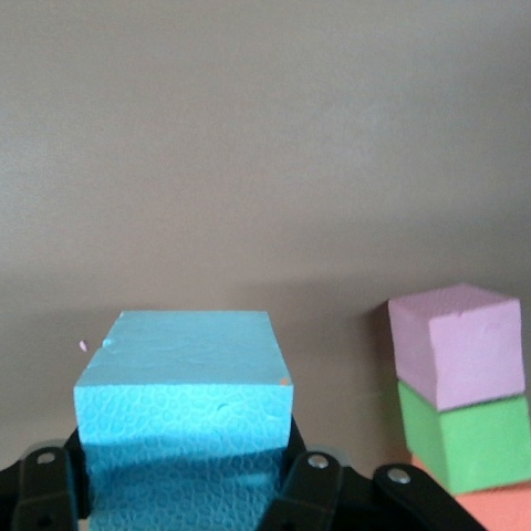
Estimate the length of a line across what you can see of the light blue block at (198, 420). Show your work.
Physical span ≈ 5.7 cm
Endpoints: (77, 420), (290, 420)
Span in pixels = 290 - 77 = 213 px
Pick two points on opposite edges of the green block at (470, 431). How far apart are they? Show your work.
Physical span ≈ 8.7 cm
Endpoints: (406, 440), (529, 423)
Span in pixels = √((529 - 406)² + (440 - 423)²) = 124 px
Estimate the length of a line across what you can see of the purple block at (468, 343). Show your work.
Physical span ≈ 8.3 cm
Endpoints: (395, 358), (520, 333)
Span in pixels = √((520 - 395)² + (358 - 333)²) = 127 px
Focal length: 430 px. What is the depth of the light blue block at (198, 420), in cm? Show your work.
Distance = focal length × physical span / span in pixels = 430 × 5.7 / 213 = 11.5 cm
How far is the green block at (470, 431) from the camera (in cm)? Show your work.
Distance = focal length × physical span / span in pixels = 430 × 8.7 / 124 = 30.2 cm
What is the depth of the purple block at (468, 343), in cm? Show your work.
Distance = focal length × physical span / span in pixels = 430 × 8.3 / 127 = 28.1 cm
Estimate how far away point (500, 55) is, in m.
0.300
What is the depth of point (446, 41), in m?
0.297
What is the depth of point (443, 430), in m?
0.276
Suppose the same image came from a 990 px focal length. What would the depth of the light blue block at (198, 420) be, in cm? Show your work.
Distance = focal length × physical span / span in pixels = 990 × 5.7 / 213 = 26.5 cm
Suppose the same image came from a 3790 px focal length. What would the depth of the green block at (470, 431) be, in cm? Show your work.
Distance = focal length × physical span / span in pixels = 3790 × 8.7 / 124 = 265.9 cm
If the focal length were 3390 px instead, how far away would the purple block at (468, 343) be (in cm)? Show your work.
Distance = focal length × physical span / span in pixels = 3390 × 8.3 / 127 = 221.6 cm
